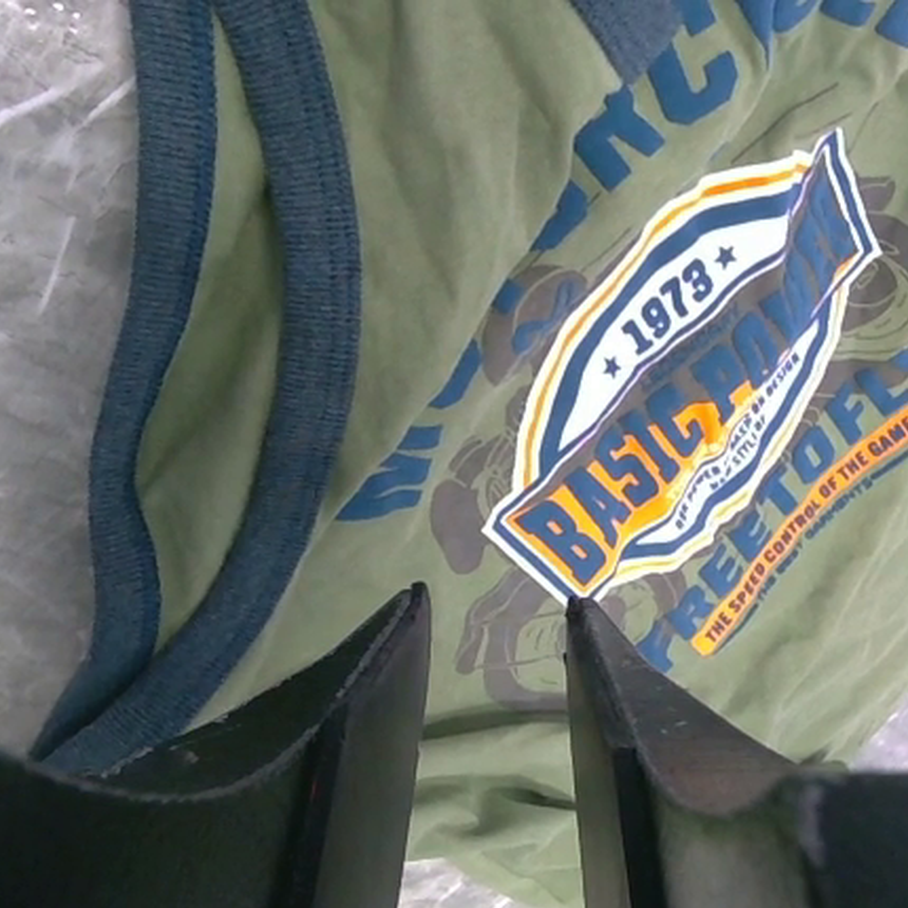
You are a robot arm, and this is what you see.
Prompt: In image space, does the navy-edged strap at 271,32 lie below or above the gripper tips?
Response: Above

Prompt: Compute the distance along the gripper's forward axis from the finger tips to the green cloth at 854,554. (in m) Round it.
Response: 0.14m

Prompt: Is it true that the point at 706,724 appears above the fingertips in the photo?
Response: No

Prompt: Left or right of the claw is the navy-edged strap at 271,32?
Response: Left

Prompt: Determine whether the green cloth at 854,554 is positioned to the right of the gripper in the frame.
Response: Yes

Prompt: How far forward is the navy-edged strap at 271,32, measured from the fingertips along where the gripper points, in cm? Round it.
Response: 9cm

